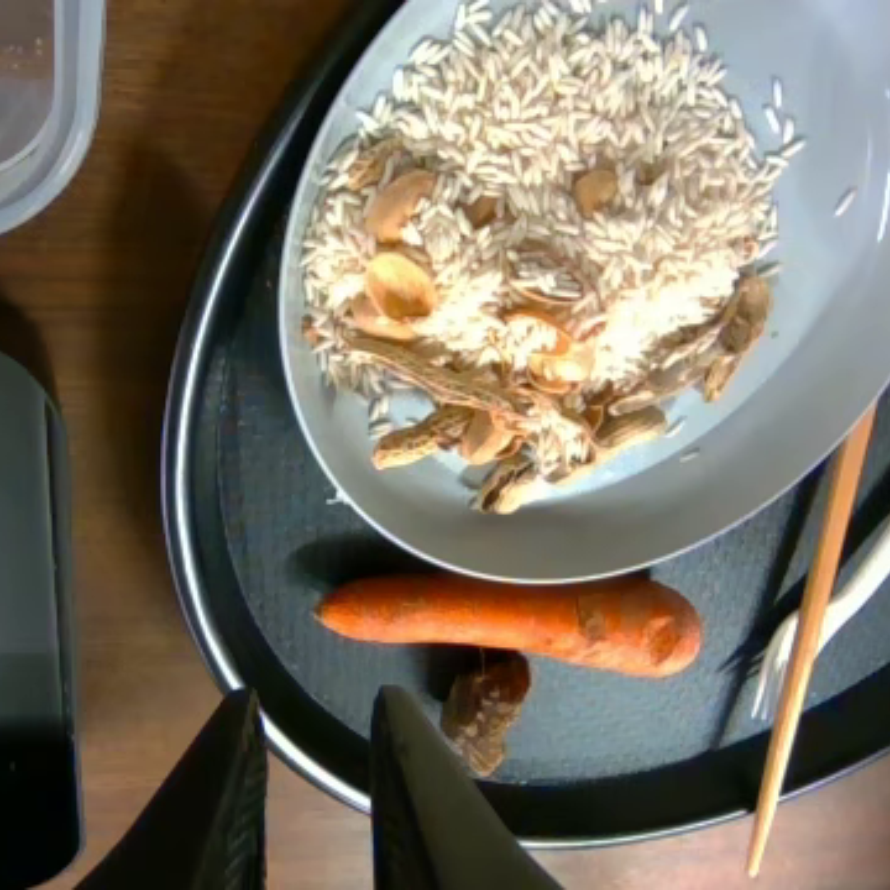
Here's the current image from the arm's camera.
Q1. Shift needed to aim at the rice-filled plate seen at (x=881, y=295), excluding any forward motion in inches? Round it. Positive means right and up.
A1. +6, +0

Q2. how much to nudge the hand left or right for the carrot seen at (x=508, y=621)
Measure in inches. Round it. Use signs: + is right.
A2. +2

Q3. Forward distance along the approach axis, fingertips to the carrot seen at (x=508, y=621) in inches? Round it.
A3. 5

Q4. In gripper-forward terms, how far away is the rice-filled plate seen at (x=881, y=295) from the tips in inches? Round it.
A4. 6

